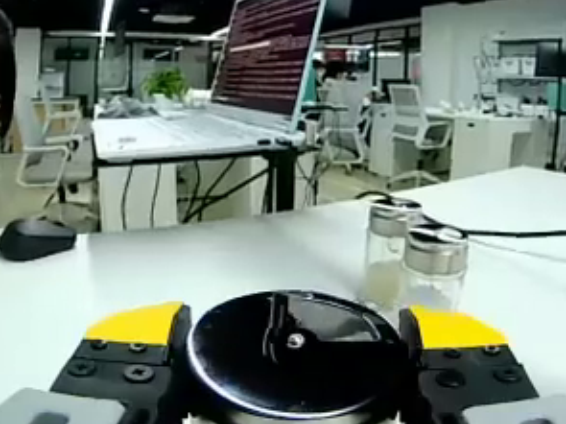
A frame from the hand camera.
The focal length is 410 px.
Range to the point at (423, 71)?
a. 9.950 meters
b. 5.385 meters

b. 5.385 meters

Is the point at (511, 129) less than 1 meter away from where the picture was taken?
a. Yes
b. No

b. No

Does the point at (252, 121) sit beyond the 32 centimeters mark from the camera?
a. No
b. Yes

b. Yes

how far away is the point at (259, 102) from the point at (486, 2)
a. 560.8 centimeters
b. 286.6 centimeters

a. 560.8 centimeters

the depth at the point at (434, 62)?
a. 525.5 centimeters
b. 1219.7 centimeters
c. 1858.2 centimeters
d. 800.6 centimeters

a. 525.5 centimeters

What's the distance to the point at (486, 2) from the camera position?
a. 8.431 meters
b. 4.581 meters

b. 4.581 meters

